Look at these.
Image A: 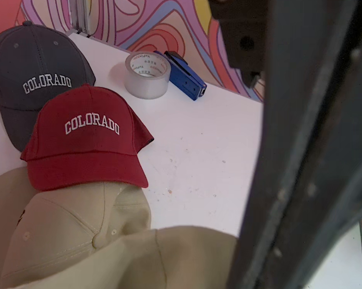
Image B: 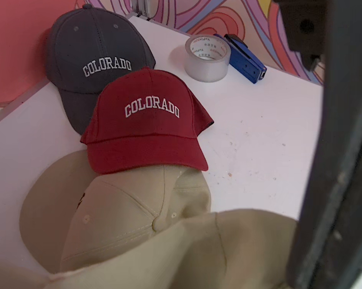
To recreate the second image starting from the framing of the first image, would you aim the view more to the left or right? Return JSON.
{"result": "left"}

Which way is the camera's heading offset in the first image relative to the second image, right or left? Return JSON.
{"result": "right"}

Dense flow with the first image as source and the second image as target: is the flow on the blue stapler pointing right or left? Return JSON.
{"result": "right"}

